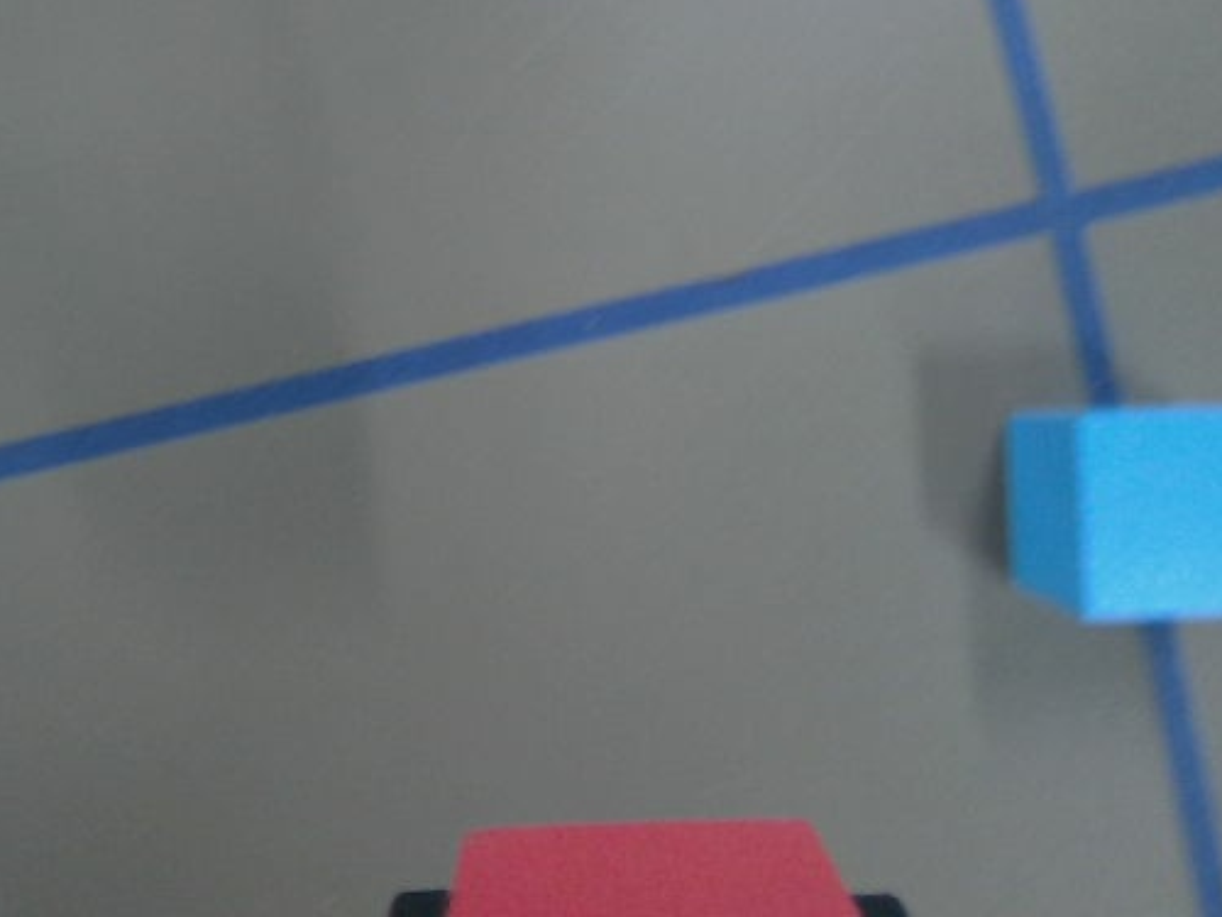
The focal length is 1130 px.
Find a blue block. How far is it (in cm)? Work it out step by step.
Pixel: (1145, 512)
Edges: (1147, 406), (1154, 619)
Size in pixels = √((1154 − 1147)² + (619 − 406)²) = 213 px
Real size ≈ 5.1 cm
Depth = focal length × real size / size in pixels = 1130 × 5.1 / 213 = 27.1 cm
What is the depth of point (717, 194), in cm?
32.6
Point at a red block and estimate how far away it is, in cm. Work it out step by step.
Pixel: (739, 866)
Edges: (458, 868), (834, 868)
Size in pixels = 834 − 458 = 376 px
Real size ≈ 4.7 cm
Depth = focal length × real size / size in pixels = 1130 × 4.7 / 376 = 14.1 cm
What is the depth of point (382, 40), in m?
0.330
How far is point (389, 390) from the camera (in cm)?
32.6
